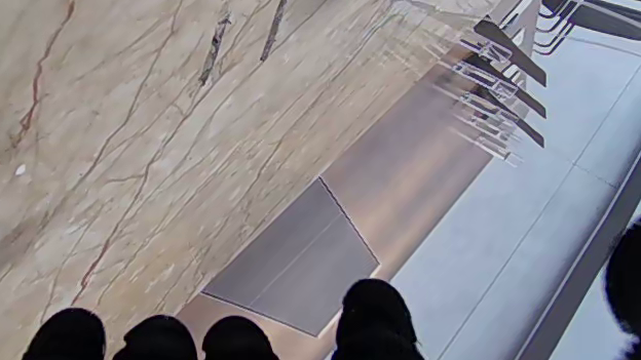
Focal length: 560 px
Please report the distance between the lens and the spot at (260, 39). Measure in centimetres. approximately 31.4 centimetres
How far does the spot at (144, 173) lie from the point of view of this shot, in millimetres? approximately 300 millimetres
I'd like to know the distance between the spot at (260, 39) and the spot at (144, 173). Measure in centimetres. approximately 10.0 centimetres
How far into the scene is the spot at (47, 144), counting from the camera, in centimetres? approximately 21.5 centimetres
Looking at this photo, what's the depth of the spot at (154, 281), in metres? approximately 0.428 metres
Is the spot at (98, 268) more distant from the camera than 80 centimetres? no
